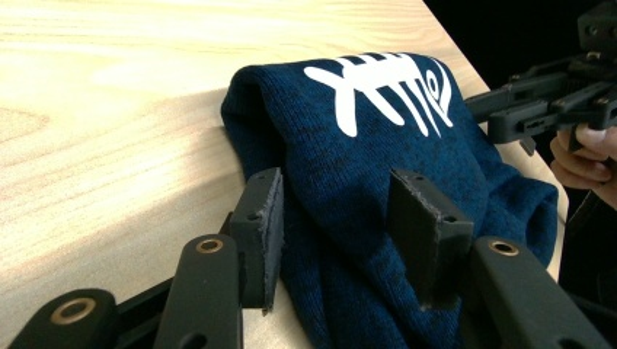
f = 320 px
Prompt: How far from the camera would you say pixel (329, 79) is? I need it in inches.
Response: It's 5.5 in away.

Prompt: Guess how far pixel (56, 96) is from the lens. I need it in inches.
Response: About 4.3 in.

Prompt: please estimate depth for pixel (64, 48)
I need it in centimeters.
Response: It's roughly 11.9 cm from the lens.

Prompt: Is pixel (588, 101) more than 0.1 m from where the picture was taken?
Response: yes

